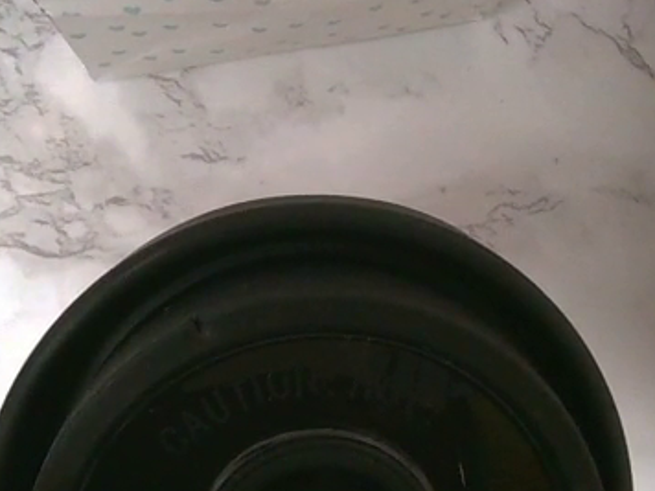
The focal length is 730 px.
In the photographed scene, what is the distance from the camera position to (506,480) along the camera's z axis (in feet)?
0.279

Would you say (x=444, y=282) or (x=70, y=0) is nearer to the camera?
(x=444, y=282)

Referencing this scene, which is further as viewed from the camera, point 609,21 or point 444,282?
point 609,21

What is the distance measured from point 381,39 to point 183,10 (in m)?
0.077

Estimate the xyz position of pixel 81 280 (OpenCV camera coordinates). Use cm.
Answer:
(-6.8, 1.0, 20.1)

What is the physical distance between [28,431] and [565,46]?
0.603ft

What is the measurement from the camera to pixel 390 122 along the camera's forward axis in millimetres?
211

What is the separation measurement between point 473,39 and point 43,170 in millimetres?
128

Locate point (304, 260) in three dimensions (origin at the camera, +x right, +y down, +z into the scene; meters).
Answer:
(-0.003, 0.002, 0.093)

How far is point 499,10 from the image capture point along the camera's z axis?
0.215m

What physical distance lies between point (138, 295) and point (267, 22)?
0.097m

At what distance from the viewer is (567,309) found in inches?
8.43

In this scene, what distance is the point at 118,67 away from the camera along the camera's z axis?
18.9 cm

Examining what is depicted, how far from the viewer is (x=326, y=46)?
209 millimetres

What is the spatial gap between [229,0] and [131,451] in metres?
0.100

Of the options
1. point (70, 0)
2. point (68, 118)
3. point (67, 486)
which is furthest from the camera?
point (68, 118)

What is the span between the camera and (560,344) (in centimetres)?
9.7

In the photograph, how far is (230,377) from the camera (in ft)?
0.264

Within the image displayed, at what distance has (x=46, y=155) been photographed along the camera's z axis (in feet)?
0.660

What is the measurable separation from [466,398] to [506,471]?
11mm

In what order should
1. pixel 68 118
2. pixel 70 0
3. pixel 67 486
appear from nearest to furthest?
pixel 67 486
pixel 70 0
pixel 68 118

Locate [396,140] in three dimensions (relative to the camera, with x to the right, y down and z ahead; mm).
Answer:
(20, -30, 211)

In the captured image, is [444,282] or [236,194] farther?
[236,194]
